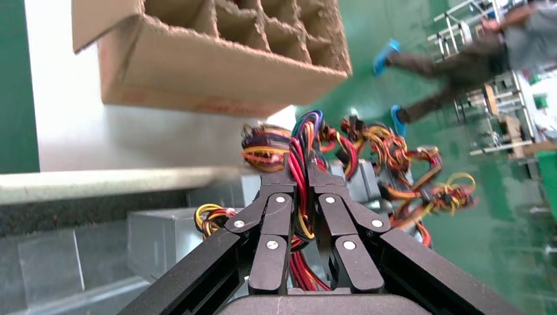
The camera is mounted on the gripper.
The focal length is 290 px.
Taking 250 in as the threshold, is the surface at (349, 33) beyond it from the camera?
No

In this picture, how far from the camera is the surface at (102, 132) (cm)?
51.0 cm

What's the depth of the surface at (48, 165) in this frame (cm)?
45.4 cm

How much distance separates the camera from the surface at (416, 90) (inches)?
134.2 in

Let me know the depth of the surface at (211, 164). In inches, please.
24.9 in

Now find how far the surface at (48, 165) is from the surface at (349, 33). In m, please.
2.734 m

